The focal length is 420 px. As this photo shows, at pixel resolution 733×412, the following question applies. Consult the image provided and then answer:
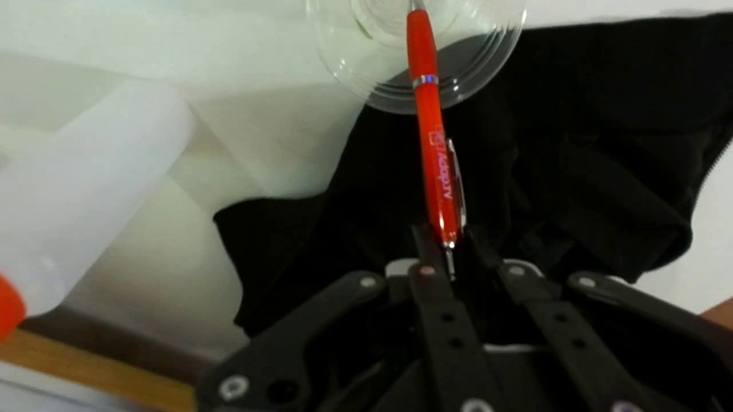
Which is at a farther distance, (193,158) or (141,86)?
(193,158)

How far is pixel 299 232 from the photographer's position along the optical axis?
0.31 m

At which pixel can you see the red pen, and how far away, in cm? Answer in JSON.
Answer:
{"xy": [437, 166], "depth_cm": 16.6}

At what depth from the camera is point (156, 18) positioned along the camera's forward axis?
0.25 m

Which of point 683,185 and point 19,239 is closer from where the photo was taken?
point 19,239

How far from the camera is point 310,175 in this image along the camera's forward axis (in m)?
0.32

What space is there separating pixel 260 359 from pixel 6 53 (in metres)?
0.30

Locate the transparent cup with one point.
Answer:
(394, 106)

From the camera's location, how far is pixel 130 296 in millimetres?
398

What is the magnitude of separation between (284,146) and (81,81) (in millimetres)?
135

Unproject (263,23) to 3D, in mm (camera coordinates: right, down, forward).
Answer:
(-65, -112, 255)

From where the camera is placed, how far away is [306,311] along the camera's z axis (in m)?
0.11

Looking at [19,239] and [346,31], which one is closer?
[19,239]

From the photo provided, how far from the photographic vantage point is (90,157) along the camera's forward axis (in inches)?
7.91

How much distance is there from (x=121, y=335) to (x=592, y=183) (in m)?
0.46

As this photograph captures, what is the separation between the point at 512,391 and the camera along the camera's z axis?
3.29 inches

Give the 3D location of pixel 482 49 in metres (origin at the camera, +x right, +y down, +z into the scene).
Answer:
(0.064, -0.090, 0.238)

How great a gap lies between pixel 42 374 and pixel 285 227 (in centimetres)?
20.1

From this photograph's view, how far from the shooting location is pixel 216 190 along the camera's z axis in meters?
0.33
